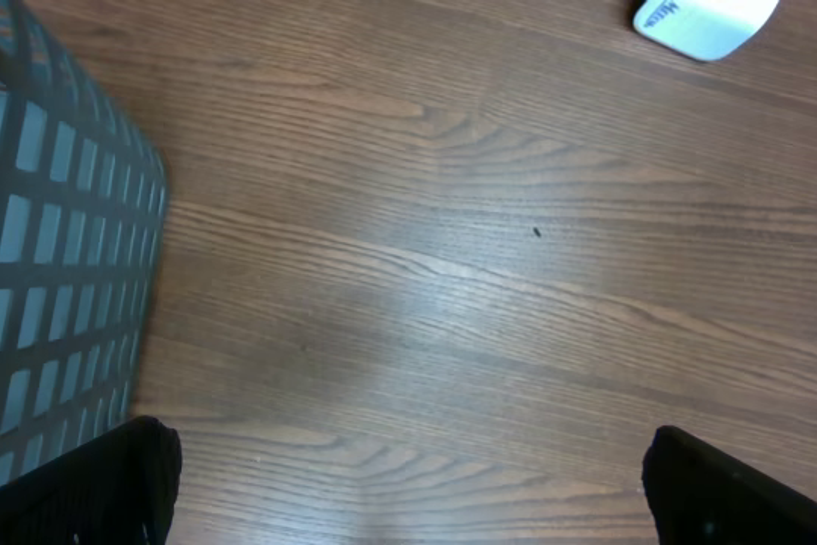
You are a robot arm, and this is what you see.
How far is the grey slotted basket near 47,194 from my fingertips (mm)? 205 millimetres
